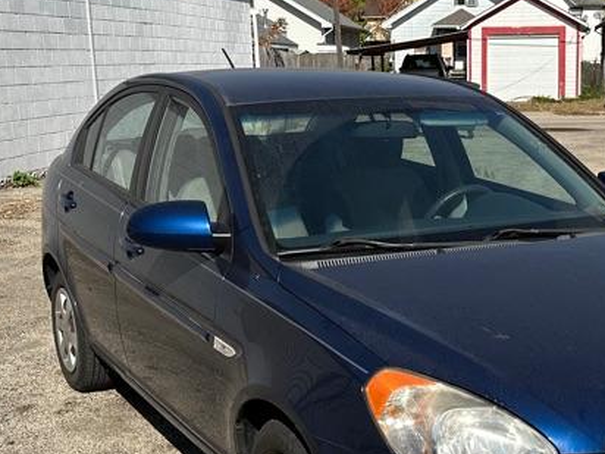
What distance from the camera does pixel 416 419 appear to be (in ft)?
8.26

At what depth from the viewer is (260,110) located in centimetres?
389

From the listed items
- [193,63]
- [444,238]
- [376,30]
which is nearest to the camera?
[444,238]

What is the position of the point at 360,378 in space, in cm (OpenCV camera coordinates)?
(15, 39, 264)

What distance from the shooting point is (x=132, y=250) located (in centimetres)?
416

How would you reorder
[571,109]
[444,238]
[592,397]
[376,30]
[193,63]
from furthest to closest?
[376,30] → [571,109] → [193,63] → [444,238] → [592,397]

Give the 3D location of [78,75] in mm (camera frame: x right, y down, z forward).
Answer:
(-3160, -2151, 15642)

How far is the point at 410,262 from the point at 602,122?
24.4 m

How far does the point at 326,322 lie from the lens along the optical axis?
9.44ft

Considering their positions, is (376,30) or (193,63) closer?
(193,63)

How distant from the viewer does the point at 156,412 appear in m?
4.36

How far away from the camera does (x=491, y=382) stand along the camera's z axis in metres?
2.54

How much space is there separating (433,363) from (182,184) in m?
1.68

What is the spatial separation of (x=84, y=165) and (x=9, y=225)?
5616mm

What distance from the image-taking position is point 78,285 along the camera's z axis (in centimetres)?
490

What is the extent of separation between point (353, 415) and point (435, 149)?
1648 millimetres

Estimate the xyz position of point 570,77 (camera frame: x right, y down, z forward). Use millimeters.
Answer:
(10501, -5903, 39532)

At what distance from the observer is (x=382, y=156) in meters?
3.84

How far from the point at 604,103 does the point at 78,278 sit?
32.7 metres

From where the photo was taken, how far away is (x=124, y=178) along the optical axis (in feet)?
15.0

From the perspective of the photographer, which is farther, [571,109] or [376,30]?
[376,30]

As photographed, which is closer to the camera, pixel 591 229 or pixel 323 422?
pixel 323 422

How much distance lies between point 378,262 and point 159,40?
16052 mm
